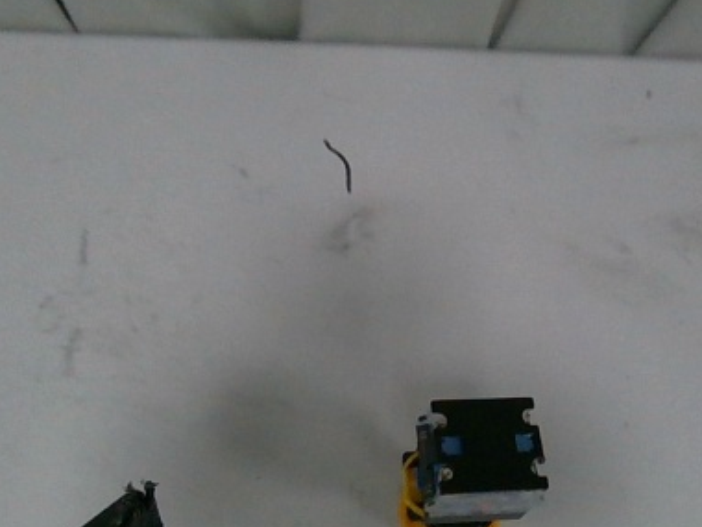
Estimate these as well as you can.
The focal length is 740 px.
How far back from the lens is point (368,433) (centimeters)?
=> Its depth is about 29.4 cm.
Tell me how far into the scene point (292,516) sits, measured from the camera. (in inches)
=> Approximately 10.7 in.
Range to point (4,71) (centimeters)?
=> 39.8 cm from the camera.
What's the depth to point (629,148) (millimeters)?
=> That's 394 mm.
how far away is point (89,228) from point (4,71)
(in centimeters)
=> 11.4 cm
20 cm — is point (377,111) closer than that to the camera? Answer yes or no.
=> no
